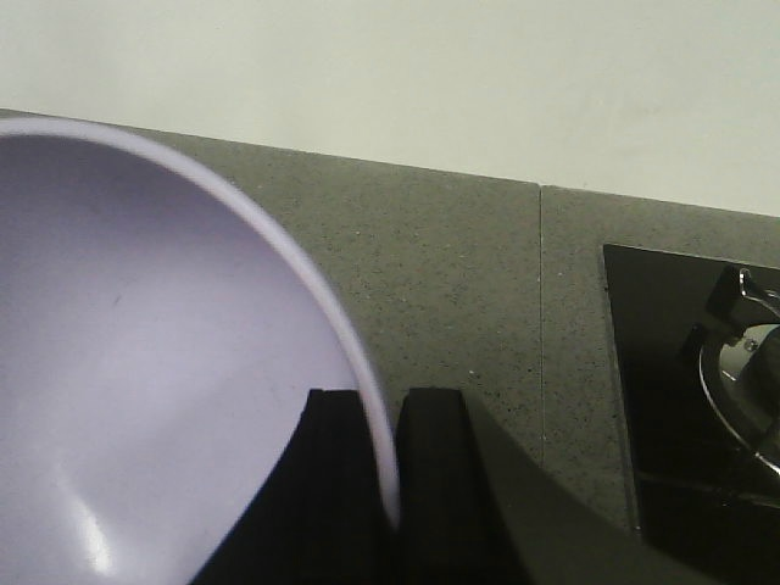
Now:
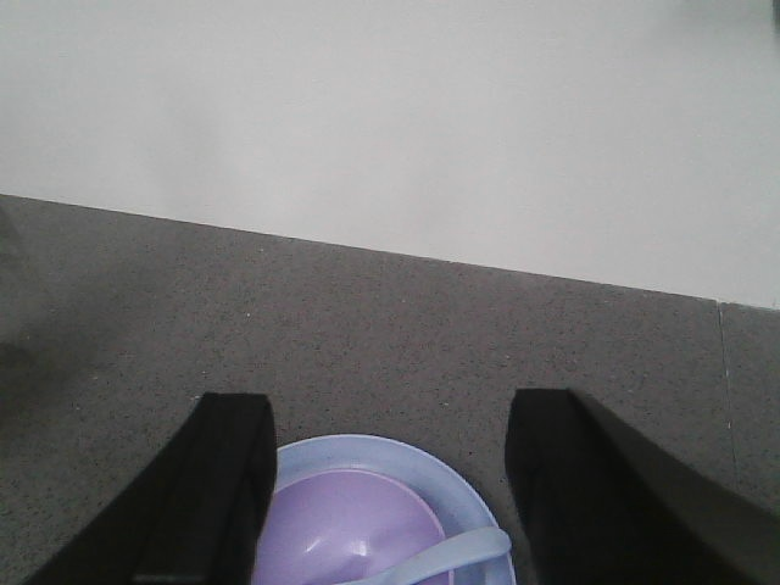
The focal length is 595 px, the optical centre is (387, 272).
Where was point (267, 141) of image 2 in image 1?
[107, 20]
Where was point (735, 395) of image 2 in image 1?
[546, 256]
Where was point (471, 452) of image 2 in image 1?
hidden
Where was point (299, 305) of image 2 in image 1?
hidden
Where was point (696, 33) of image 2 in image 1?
out of view
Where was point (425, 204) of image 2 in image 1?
[279, 91]
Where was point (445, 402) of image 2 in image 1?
hidden
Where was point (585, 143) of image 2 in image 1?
[427, 30]
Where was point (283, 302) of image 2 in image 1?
hidden
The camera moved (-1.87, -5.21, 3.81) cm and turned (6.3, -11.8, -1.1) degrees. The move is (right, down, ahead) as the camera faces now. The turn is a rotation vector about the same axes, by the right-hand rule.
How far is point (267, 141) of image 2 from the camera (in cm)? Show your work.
In image 1: (107, 20)
Lens distortion: small
Corrected for the turn = (107, 20) rotated by (-6.3, 11.8, 1.1) degrees = (256, 105)
Parallax in y = 105 - 141 = -36 px
Pixels from centre = 105 - 272 = -167 px
Depth = (focal length * move down - pixels from centre * move ahead) / parallax = (595 * (-5.21) - (-167) * 3.81) / (-36) = (-3099.95 - (-636.27)) / (-36) = -2463.68 / (-36) = 68.4 cm
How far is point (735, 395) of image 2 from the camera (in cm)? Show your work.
In image 1: (546, 256)
Lens distortion: small
Corrected for the turn = (546, 256) rotated by (-6.3, 11.8, 1.1) degrees = (688, 328)
Parallax in y = 328 - 395 = -67 px
Pixels from centre = 328 - 272 = 56 px
Depth = (focal length * move down - pixels from centre * move ahead) / parallax = (595 * (-5.21) - 56 * 3.81) / (-67) = (-3099.95 - 213.36) / (-67) = -3313.31 / (-67) = 49.5 cm
